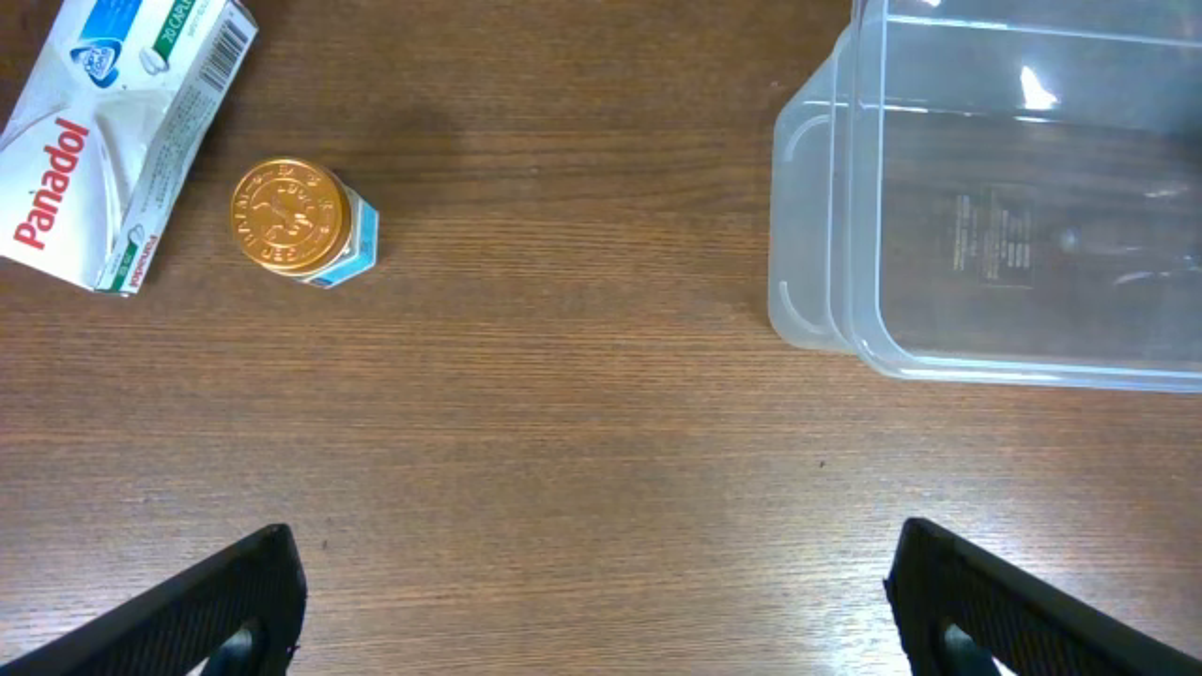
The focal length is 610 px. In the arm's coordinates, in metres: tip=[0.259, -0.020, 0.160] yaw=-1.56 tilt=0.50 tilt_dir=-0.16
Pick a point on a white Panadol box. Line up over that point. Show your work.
White Panadol box: at (139, 59)
Where the gripper would land: (564, 429)
Error right in the image ~ -0.159 m
Error up in the image ~ 0.140 m
Image right, in the arm's axes = (cos(yaw), sin(yaw)) = (cos(-1.56), sin(-1.56)) = (0.011, -1.000)
Image up, in the arm's axes = (-sin(yaw), cos(yaw)) = (1.000, 0.011)
Move = error right * image right + error up * image up = -0.159 * (0.011, -1.000) + 0.140 * (1.000, 0.011) = (0.138, 0.161) m
Goal = tip + move = (0.259, -0.020) + (0.138, 0.161) = (0.397, 0.141) m
Length of the move = sqrt(0.138**2 + 0.161**2) = 0.212 m
Already lined up (within 0.02 m)? 0.212 >= 0.02, so no
